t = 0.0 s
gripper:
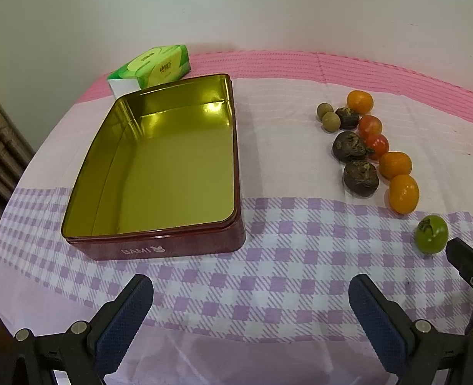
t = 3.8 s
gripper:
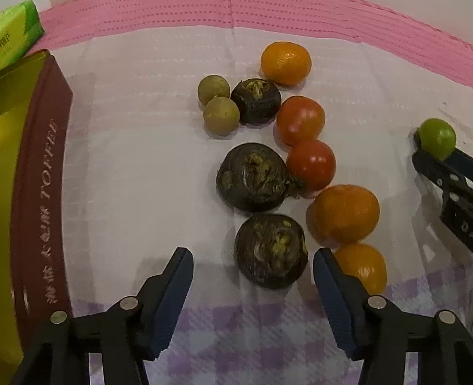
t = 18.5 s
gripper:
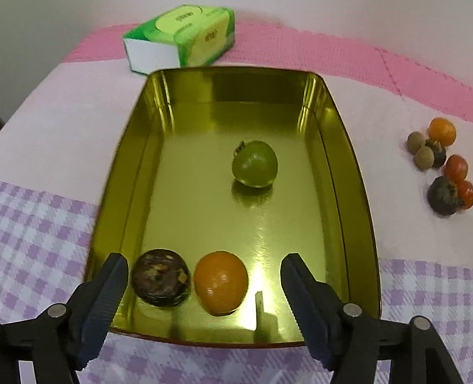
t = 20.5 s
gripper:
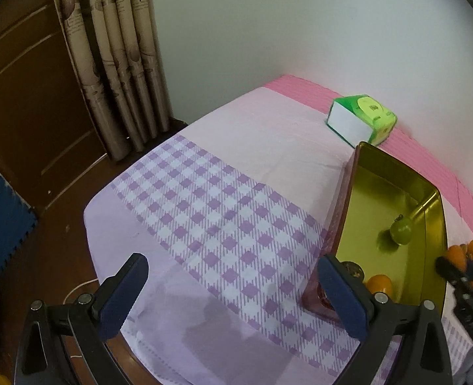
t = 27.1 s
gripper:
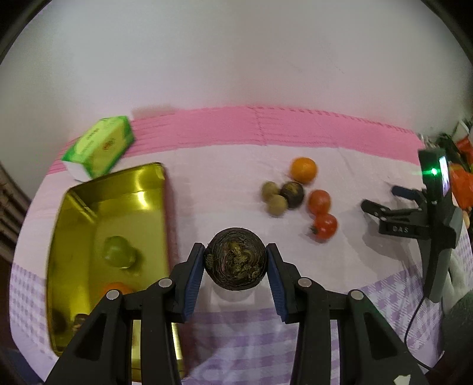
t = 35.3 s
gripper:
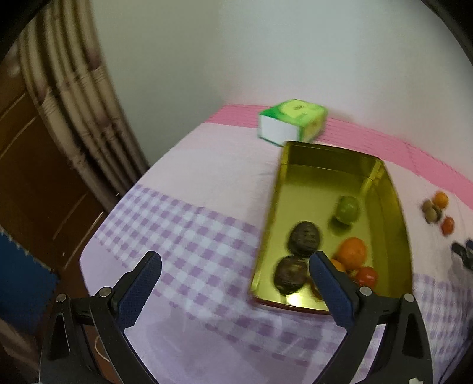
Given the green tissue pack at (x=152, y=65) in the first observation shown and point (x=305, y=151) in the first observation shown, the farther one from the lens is the green tissue pack at (x=152, y=65) in the first observation shown.
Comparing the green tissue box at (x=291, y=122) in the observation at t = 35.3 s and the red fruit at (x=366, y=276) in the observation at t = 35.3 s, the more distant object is the green tissue box.
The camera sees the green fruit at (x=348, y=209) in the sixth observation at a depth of 7.6in.
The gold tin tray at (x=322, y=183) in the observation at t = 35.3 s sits 10.2in from the camera.
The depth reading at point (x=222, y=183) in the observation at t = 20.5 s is 9.8in.
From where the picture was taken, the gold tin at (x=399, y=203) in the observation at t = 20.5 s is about 9.3in away.
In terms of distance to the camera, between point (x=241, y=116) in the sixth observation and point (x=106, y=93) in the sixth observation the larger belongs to point (x=106, y=93) in the sixth observation.
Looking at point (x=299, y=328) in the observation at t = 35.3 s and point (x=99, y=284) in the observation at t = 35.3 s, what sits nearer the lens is point (x=299, y=328) in the observation at t = 35.3 s.
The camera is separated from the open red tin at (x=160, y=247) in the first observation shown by 7.2in.
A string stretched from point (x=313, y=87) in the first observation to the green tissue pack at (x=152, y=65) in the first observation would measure 10.6in.
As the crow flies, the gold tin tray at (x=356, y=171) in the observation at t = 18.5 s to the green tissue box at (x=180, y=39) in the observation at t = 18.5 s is 8.8in.
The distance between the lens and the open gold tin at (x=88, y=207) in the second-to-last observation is 8.5in.
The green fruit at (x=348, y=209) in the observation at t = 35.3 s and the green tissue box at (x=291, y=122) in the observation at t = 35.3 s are 6.9in apart.
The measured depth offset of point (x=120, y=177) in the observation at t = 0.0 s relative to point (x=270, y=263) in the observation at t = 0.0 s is 3.1in.
